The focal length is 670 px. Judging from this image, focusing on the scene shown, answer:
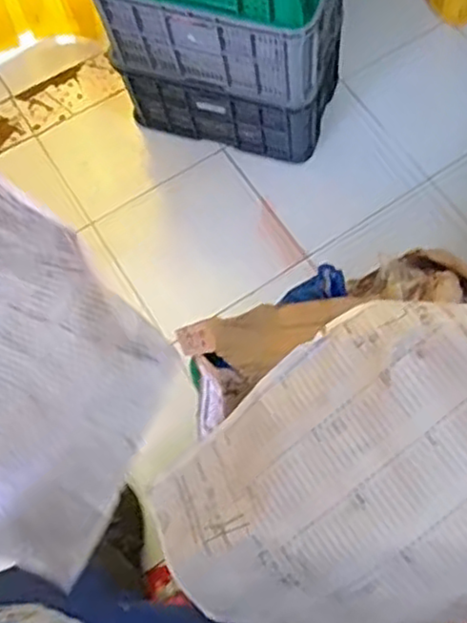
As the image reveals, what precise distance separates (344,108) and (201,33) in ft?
1.776

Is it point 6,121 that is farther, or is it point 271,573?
point 6,121

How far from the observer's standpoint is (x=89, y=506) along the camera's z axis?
1.634 ft

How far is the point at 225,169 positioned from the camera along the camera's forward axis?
167.6 centimetres

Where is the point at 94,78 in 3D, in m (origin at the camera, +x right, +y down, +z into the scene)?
(-0.348, -0.595, 1.730)

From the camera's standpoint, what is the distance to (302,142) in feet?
5.233

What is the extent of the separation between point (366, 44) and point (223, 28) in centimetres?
65.4

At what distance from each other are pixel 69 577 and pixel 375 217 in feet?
4.239

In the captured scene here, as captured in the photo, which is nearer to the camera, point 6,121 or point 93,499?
point 93,499

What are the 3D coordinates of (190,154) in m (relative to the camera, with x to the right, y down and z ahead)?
(-0.103, -0.389, 1.655)

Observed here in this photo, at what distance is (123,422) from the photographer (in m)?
0.486

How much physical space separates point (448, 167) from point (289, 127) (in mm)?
436

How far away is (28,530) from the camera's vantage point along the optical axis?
19.90 inches

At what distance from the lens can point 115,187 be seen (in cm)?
173.9

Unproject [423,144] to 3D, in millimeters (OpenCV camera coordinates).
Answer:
(508, -447, 1725)

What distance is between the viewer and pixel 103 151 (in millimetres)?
1742

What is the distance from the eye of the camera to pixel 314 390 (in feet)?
1.315

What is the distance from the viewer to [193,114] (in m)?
1.536

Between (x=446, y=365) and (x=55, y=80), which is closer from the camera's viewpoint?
(x=446, y=365)

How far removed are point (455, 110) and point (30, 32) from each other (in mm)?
1157

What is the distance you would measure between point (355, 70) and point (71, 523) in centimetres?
158.3

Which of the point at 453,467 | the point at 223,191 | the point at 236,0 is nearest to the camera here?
the point at 453,467

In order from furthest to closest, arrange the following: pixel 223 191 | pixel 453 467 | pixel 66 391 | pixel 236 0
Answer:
pixel 223 191, pixel 236 0, pixel 66 391, pixel 453 467
